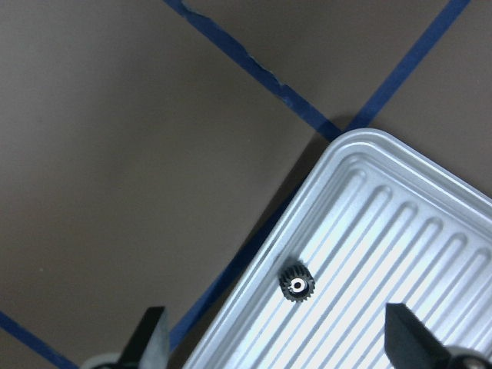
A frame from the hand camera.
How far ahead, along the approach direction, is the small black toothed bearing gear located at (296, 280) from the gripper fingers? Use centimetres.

6.5

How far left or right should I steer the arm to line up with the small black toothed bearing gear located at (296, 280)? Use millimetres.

right 19

